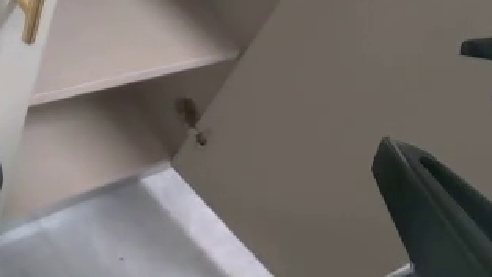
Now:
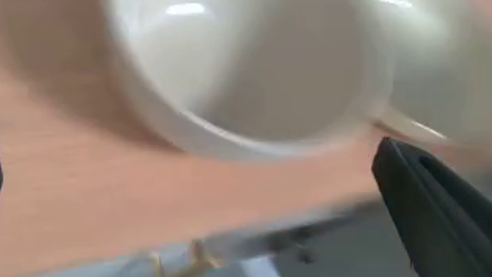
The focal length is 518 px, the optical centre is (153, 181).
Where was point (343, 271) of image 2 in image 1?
[237, 140]
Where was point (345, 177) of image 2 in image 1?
out of view
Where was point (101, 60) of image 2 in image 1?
out of view
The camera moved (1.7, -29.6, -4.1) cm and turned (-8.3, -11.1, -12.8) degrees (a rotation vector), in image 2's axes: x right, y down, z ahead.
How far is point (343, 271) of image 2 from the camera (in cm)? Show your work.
Same point in image 1: (237, 140)
Lens distortion: small
With the camera's turn undone = (237, 140) rotated by (8.3, 11.1, 12.8) degrees = (363, 92)
Shift in y = 92 - 271 = -179 px
Pixels from centre = 92 - 181 = -89 px
Depth = (focal length * move down - pixels from centre * move ahead) / shift = (518 * (-29.6) - (-89) * (-4.1)) / (-179) = (-15332.8 - 364.9) / (-179) = -15697.7 / (-179) = 87.7 cm
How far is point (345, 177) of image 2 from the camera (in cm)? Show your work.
Same point in image 1: out of view, so can't triangulate
Depth ≈ 30.5 cm
